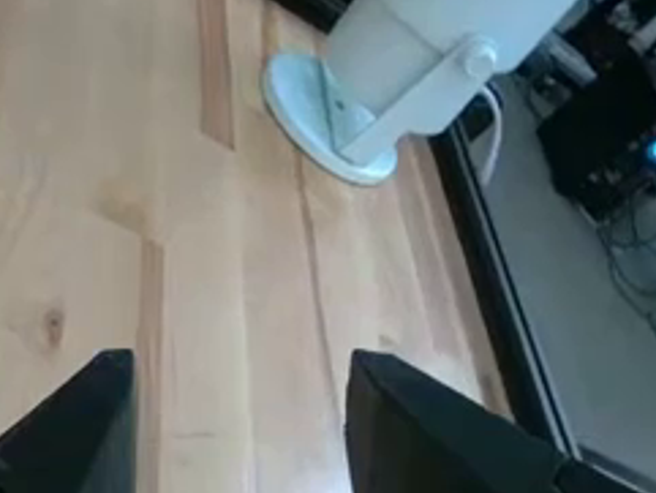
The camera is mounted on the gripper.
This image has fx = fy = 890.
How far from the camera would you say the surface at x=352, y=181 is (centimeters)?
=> Looks like 54.8 cm.
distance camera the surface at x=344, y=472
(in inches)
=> It's about 15.0 in away.
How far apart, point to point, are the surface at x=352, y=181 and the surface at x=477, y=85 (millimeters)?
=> It's about 91 mm.
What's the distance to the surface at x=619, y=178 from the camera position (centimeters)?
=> Estimated at 351.9 cm.
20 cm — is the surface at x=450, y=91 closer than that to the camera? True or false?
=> False.
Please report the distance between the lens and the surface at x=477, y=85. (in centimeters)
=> Approximately 51.0 cm.
